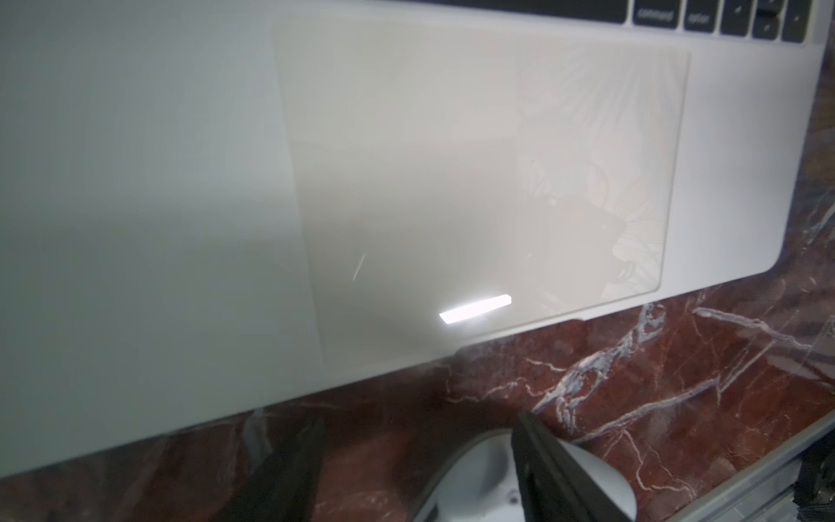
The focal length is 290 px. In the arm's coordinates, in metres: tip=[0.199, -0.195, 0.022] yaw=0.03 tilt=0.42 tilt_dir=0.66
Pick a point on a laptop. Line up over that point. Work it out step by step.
Laptop: pixel (308, 194)
Where the gripper would land: (406, 399)
Error right in the picture ≈ -0.028 m
Error up in the picture ≈ 0.069 m
Picture right, in the arm's axes = (cos(yaw), sin(yaw)) = (cos(0.03), sin(0.03)) = (1.000, 0.030)
Picture up, in the arm's axes = (-sin(yaw), cos(yaw)) = (-0.030, 1.000)
Move = error right × picture right + error up × picture up = -0.028 × (1.000, 0.030) + 0.069 × (-0.030, 1.000) = (-0.030, 0.068) m
Goal = tip + move = (0.199, -0.195) + (-0.030, 0.068) = (0.169, -0.127) m
Distance to move = √((-0.030)² + 0.068²) = 0.074 m
Already lined up (within 0.02 m)? 0.074 ≥ 0.02, so no
